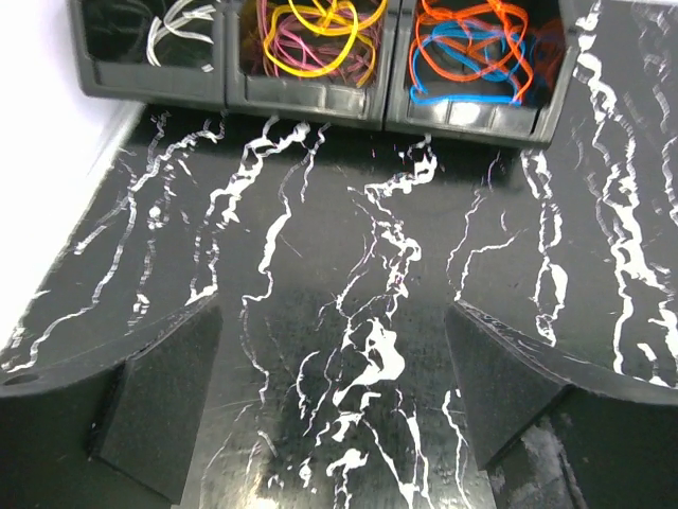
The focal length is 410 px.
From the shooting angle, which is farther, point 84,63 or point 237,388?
point 84,63

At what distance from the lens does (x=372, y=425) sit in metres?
0.24

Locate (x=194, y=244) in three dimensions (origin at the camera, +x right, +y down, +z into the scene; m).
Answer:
(-0.104, -0.010, 0.294)

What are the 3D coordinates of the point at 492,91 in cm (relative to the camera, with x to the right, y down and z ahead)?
(12.9, -14.2, 35.0)

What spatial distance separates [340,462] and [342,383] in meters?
0.04

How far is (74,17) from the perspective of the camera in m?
0.31

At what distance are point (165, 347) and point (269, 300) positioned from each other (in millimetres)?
166

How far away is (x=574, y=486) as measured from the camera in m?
0.08

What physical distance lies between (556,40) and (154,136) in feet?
1.03

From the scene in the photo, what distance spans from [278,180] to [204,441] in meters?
0.19

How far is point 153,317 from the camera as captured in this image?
26.9 cm

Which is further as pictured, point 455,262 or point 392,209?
point 392,209

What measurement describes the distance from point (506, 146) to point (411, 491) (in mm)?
260

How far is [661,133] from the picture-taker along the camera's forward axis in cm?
33.5

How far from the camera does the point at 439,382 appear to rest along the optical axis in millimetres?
248

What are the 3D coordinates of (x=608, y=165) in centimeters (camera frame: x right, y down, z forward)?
(21.0, -7.2, 32.0)

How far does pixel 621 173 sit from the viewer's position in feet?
1.04

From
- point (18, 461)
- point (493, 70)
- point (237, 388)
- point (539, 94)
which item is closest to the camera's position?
point (18, 461)

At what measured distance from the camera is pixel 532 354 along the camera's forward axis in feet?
0.32

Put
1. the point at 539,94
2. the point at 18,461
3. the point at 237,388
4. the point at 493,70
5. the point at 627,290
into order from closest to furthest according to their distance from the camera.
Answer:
the point at 18,461
the point at 237,388
the point at 627,290
the point at 539,94
the point at 493,70

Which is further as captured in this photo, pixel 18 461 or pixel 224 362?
pixel 224 362

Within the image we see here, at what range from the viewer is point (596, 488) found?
7.1 cm

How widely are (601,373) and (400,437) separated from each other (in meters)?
0.17
